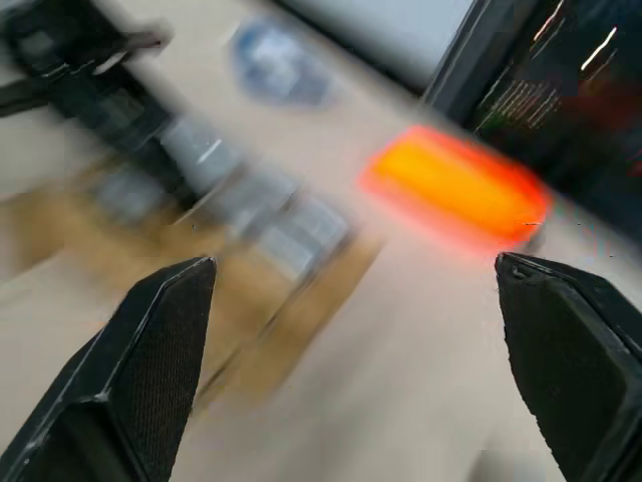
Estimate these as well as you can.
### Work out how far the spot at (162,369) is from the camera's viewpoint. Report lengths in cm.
6.9 cm.

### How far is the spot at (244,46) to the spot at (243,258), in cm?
33.8 cm.

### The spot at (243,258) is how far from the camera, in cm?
24.2 cm.

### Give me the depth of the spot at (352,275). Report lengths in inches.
10.1 in.

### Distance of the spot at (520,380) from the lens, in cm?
8.7 cm.

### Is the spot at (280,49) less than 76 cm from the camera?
Yep.

